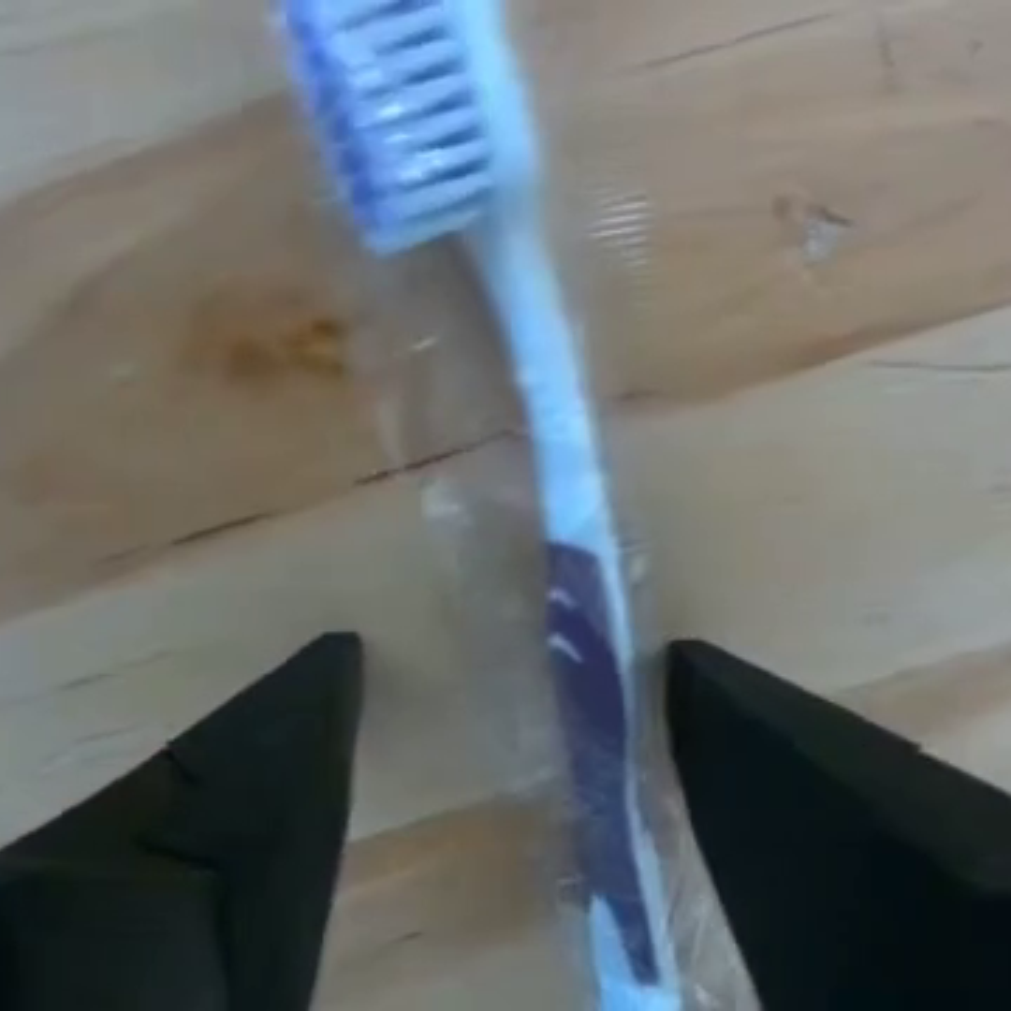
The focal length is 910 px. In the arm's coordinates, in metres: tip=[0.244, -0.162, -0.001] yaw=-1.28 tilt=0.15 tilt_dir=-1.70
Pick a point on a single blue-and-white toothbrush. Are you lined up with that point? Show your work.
Single blue-and-white toothbrush: at (574, 506)
Going straight down, the gripper lands at: (513, 672)
Offset right in the image ≈ 0.004 m
Offset up in the image ≈ 0.024 m
Image right, in the arm's axes = (cos(yaw), sin(yaw)) = (cos(-1.28), sin(-1.28)) = (0.287, -0.958)
Image up, in the arm's axes = (-sin(yaw), cos(yaw)) = (0.958, 0.287)
Move = offset right * image right + offset up * image up = 0.004 * (0.287, -0.958) + 0.024 * (0.958, 0.287) = (0.024, 0.003) m
Target = tip + move = (0.244, -0.162) + (0.024, 0.003) = (0.268, -0.159) m
Length of the move = sqrt(0.024^2 + 0.003^2) = 0.024 m
Lined up (within 0.02 m)? 0.024 >= 0.02, so no
